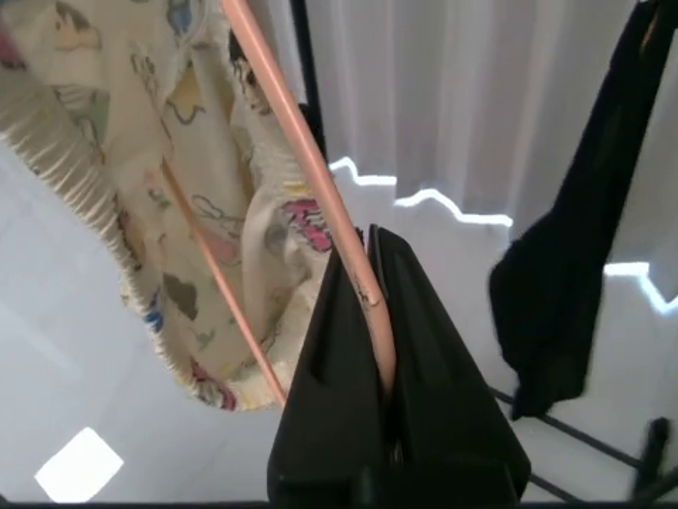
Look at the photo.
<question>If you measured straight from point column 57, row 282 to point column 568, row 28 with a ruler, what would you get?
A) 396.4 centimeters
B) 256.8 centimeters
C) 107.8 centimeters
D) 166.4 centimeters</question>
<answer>D</answer>
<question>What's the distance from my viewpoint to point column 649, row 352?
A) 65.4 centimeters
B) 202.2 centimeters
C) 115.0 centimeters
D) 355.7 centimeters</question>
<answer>C</answer>
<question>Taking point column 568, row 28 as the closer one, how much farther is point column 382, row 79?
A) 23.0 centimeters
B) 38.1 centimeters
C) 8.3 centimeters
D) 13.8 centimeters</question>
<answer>B</answer>
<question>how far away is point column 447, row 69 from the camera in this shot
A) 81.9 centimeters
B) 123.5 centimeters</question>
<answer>B</answer>
